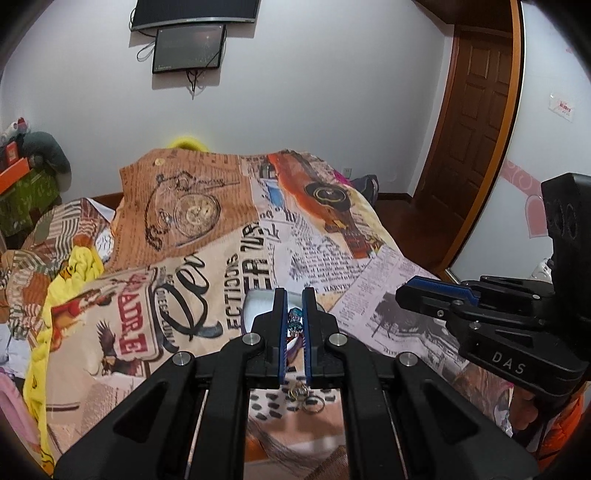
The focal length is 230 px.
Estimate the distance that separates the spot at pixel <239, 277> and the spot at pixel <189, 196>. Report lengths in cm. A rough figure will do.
35cm

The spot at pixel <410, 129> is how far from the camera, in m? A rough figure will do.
1.69m

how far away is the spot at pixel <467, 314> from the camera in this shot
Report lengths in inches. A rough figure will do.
4in

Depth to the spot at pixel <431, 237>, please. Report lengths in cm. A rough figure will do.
170cm

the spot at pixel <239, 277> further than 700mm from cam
no

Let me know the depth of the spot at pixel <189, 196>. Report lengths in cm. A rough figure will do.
55cm

